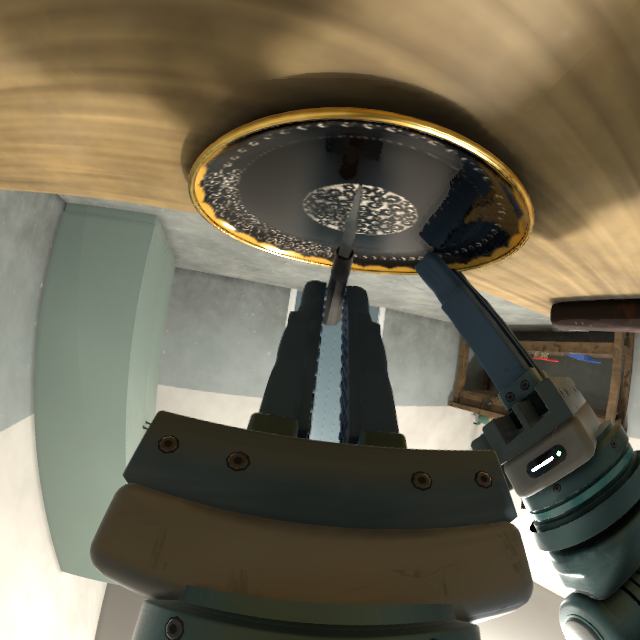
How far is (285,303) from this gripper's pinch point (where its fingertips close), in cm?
230.3

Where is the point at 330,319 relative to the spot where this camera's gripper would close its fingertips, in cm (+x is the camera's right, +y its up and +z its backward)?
(-0.2, -1.2, -2.0)

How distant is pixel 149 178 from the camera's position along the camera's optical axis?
5.40 inches

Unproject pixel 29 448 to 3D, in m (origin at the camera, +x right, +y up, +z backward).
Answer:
(-1.194, -0.528, -0.784)

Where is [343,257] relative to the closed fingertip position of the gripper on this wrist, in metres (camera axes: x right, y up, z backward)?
(0.002, 0.013, 0.043)

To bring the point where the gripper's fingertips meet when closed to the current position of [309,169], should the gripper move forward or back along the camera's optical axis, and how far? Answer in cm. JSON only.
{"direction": "back", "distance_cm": 5.0}

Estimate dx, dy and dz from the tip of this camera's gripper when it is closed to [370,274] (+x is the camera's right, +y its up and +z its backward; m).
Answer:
(0.267, 0.235, -1.483)

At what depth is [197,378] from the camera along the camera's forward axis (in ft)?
7.17

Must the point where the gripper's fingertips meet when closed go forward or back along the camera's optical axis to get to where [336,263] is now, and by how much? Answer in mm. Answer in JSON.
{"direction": "back", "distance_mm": 38}

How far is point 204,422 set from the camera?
0.201ft

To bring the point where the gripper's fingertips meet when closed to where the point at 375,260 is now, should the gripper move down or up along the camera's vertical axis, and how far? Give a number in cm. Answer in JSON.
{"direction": "up", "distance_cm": 3.2}

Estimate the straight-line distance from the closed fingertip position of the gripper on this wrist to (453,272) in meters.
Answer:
0.08

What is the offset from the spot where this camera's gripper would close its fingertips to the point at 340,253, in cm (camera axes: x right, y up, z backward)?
(0.0, 1.5, 4.4)

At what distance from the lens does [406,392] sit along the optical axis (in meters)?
2.86

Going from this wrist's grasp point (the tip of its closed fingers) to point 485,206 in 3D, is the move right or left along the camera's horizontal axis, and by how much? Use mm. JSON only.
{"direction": "right", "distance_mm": 66}

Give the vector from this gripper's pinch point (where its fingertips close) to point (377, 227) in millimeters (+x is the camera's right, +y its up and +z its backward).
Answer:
(25, 41, -2)

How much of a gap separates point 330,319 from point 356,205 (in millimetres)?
100

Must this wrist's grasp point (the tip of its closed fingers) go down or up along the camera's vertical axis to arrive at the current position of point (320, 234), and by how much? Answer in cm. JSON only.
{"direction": "up", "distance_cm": 4.3}
